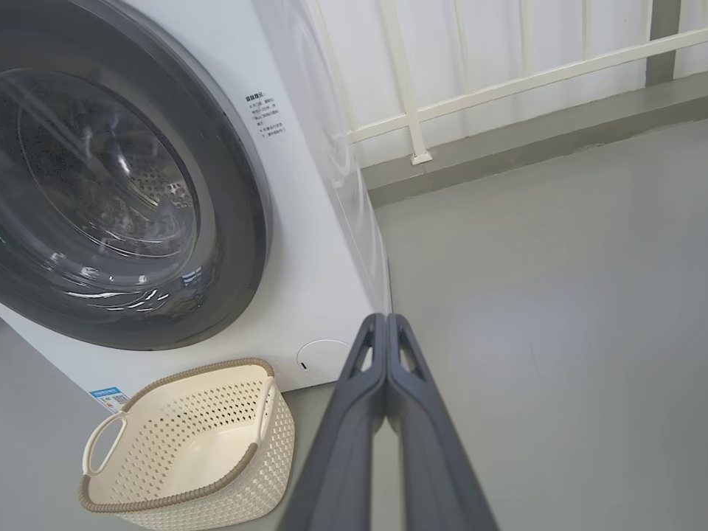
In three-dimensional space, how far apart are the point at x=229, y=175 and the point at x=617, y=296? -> Close to 24.3 inches.
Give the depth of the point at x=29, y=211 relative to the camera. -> 19.5 inches.
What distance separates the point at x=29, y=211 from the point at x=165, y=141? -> It's about 10.5 inches.
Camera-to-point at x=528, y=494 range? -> Maybe 15.8 inches.
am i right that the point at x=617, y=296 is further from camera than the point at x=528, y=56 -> no
